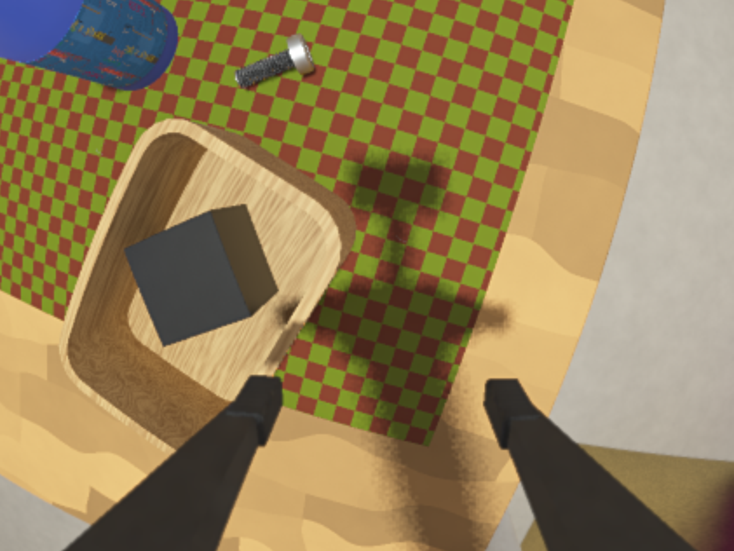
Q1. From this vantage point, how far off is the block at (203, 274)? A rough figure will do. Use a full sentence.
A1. Looking through the camera, the block at (203, 274) is about 8 in away.

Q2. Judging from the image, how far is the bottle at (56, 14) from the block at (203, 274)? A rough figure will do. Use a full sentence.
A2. Going straight from the bottle at (56, 14) to the block at (203, 274) covers 5 in.

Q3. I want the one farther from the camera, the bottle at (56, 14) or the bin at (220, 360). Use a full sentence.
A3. In this photo, of the bottle at (56, 14) and the bin at (220, 360), the more distant one is the bin.

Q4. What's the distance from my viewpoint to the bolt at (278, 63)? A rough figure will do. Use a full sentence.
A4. From the lens, the bolt at (278, 63) is about 9 in away.

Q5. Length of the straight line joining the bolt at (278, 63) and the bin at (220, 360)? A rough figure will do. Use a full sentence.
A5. A straight line from the bolt at (278, 63) to the bin at (220, 360) would be 7 in long.

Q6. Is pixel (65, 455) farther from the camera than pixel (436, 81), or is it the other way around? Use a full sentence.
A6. Seen from the camera, of pixel (65, 455) and pixel (436, 81) the further one is pixel (65, 455).

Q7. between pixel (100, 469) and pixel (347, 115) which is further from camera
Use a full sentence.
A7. Comparing how far pixel (100, 469) and pixel (347, 115) are from the camera, the farther is pixel (100, 469).

